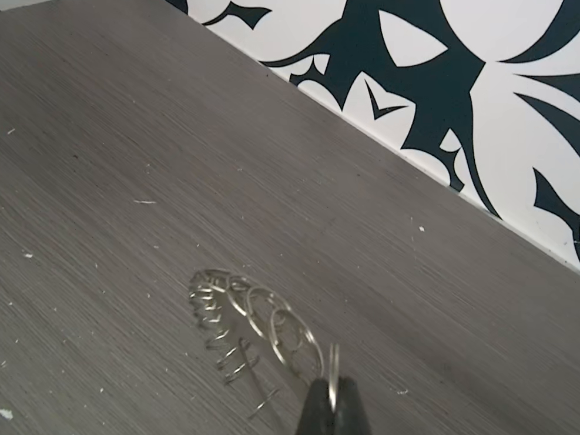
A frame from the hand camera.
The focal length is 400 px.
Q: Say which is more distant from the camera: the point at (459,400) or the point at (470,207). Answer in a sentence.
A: From the camera's viewpoint, the farther of the point at (459,400) and the point at (470,207) is the point at (470,207).
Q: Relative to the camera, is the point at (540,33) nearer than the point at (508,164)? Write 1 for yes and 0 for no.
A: 1
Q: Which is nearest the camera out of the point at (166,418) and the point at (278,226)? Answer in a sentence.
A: Looking at the point at (166,418) and the point at (278,226), the camera sits closer to the point at (166,418).
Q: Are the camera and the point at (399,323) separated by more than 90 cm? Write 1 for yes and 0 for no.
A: 0
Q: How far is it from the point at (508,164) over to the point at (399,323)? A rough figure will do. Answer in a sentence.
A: The real-world distance between the point at (508,164) and the point at (399,323) is approximately 30 cm.
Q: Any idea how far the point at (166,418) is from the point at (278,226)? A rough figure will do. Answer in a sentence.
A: The point at (278,226) lies at a distance from the point at (166,418) of about 22 cm.
